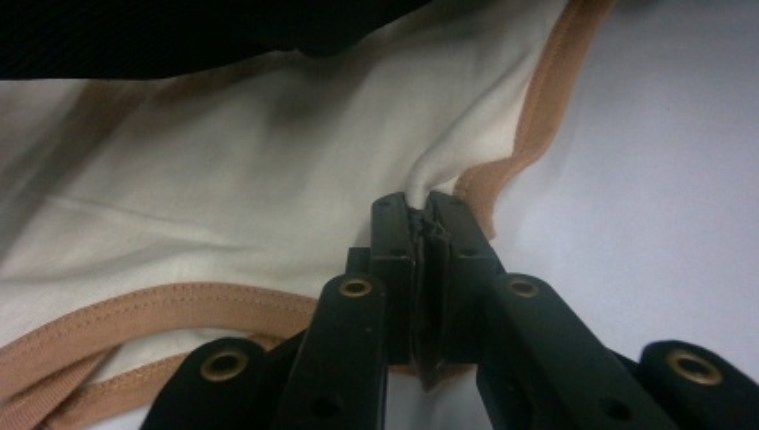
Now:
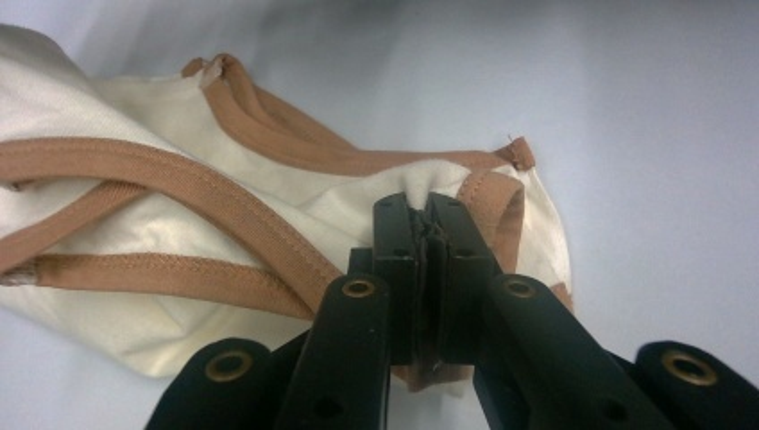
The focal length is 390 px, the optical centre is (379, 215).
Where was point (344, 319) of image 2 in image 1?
on the gripper
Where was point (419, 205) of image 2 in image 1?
moved
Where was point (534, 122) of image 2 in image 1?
out of view
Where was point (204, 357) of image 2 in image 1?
on the gripper
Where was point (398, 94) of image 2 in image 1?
out of view
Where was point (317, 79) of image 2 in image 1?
out of view
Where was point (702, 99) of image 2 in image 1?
out of view
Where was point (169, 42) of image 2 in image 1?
out of view
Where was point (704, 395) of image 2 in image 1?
on the gripper
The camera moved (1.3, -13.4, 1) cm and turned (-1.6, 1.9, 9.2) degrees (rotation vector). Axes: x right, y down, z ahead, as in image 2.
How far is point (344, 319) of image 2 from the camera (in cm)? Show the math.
Match in image 1: it moves with the camera, so can't triangulate
Depth ≈ 6.4 cm
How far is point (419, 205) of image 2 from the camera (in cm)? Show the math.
Match in image 1: it moved, so can't triangulate
Depth ≈ 11.3 cm
